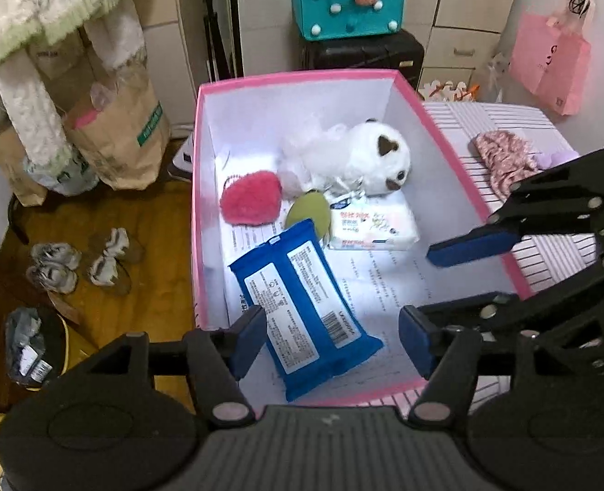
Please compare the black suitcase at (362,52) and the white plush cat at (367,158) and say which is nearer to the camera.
the white plush cat

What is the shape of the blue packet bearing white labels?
Roughly rectangular

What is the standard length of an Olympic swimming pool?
An Olympic swimming pool is 50 metres long.

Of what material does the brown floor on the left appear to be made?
Wood or wood-effect flooring

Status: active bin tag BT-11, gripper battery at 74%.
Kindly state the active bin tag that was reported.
The active bin tag is BT-11.

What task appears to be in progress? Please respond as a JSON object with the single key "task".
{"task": "picking up or placing items in an open box"}

